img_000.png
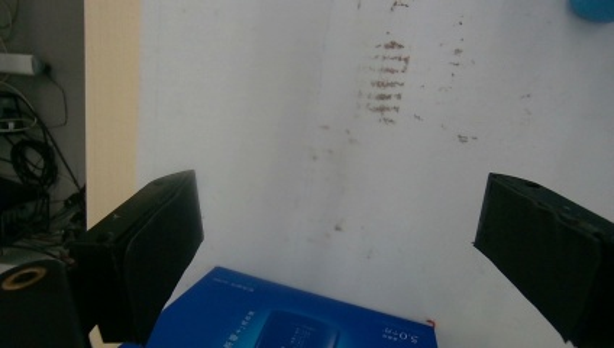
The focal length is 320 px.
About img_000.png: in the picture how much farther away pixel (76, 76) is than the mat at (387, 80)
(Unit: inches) 34.5
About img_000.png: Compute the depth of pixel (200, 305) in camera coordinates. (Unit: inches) 11.6
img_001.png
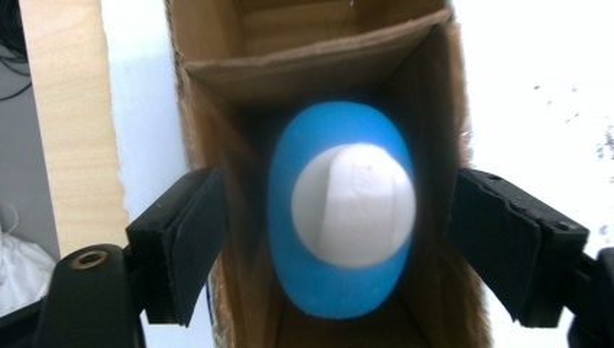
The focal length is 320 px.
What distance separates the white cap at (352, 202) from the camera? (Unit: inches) 3.7
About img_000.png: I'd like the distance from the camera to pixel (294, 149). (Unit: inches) 12.4
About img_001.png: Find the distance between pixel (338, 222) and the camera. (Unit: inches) 3.7
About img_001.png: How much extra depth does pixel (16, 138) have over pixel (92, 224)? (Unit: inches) 26.4
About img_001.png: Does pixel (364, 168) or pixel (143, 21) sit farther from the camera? pixel (143, 21)
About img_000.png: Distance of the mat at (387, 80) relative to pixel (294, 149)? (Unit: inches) 4.3
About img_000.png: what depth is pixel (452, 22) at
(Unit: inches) 10.4
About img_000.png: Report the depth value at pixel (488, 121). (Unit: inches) 10.7
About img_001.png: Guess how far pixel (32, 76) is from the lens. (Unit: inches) 11.6
